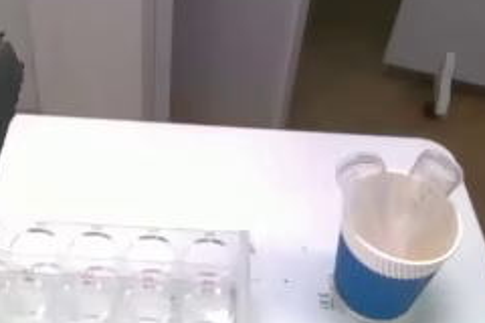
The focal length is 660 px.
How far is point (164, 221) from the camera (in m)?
0.52
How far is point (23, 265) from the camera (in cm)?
40.8
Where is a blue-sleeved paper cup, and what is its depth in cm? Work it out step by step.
Position in the image: (403, 233)
Edges: (394, 318), (399, 173)
Apparent size = √((399 − 394)² + (318 − 173)²) = 145 px
Actual size ≈ 10.0 cm
Distance from the camera = focal length × actual size / apparent size = 660 × 10.0 / 145 = 45.5 cm
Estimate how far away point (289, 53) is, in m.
1.35
